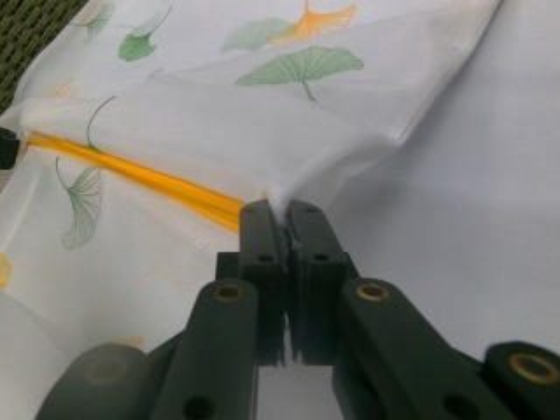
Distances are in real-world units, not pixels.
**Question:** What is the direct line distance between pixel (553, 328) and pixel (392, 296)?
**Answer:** 3.4 inches.

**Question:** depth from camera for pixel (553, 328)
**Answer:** 4.9 inches.

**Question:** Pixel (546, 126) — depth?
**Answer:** 6.0 inches.

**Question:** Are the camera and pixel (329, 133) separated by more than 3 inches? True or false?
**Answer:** True.

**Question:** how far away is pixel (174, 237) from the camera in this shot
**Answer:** 6.4 inches.

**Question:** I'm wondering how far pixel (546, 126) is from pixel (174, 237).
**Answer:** 6.0 inches.

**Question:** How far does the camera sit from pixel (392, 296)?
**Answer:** 2.8 inches.

